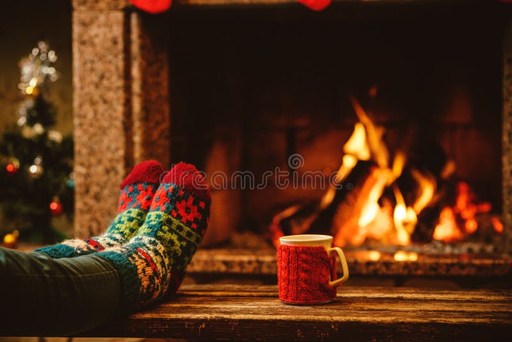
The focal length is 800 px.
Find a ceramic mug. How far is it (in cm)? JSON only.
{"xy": [308, 269], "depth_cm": 107.6}
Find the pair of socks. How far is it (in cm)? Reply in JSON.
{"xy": [150, 231], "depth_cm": 114.5}
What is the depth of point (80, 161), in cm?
157.0
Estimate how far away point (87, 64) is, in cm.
156.4
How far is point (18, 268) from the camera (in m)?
0.947
